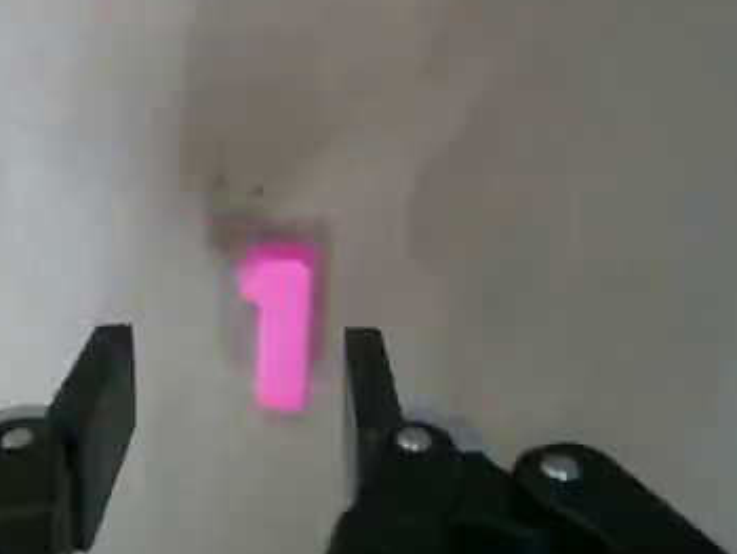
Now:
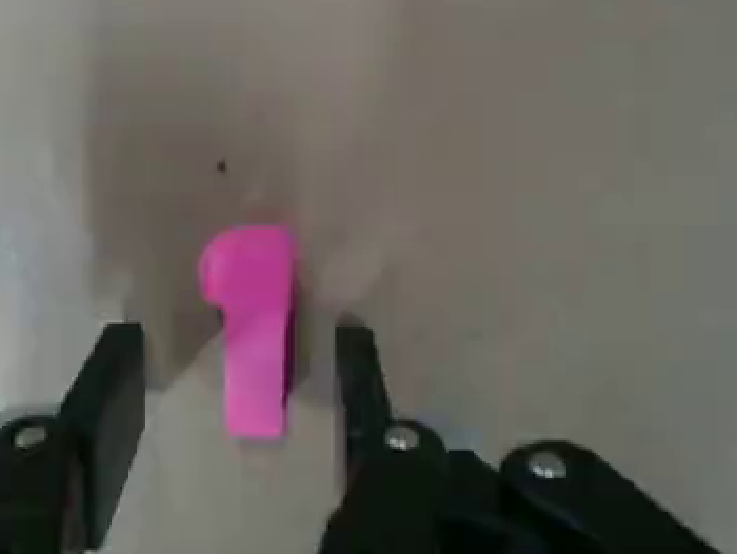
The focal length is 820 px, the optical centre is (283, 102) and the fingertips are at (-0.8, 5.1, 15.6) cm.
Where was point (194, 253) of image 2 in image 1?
[232, 260]
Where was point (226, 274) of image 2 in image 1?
[260, 277]
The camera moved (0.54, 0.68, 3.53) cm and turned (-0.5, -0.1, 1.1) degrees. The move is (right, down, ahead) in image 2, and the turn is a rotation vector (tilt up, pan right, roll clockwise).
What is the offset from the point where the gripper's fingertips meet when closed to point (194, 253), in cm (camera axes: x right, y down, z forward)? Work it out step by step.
Same point in image 1: (232, 260)
Lens distortion: small
Corrected for the turn = (232, 260) rotated by (0.5, 0.1, -1.1) degrees = (236, 254)
Shift in x = 236 - 194 = 42 px
Pixels from centre = 236 - 283 = -47 px
Depth = (focal length * move right - pixels from centre * move ahead) / shift = (820 * 0.54 - (-47) * 3.53) / 42 = (442.8 - (-165.91)) / 42 = 608.71 / 42 = 14.5 cm
Right of the camera = (x - centre x) * depth / focal length = (194 - 283) * 14.5 / 820 = -1.6 cm
Down from the camera = (y - centre y) * depth / focal length = (253 - 102) * 14.5 / 820 = 2.7 cm
Offset = (right, down, depth) - fingertips = (-1.6, 2.7, 14.5) - (-0.8, 5.1, 15.6) = (-0.8, -2.4, -1.1) cm
Between the fingers? no
